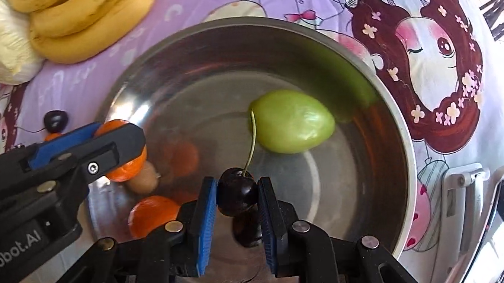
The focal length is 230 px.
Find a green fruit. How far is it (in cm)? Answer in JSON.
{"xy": [292, 122], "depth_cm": 12.6}
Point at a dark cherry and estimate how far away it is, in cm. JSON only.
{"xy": [237, 189], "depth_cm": 11.7}
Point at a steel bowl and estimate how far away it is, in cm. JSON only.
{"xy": [189, 91], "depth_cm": 17.7}
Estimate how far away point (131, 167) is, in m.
0.120
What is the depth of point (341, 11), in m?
0.164
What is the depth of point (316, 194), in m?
0.148
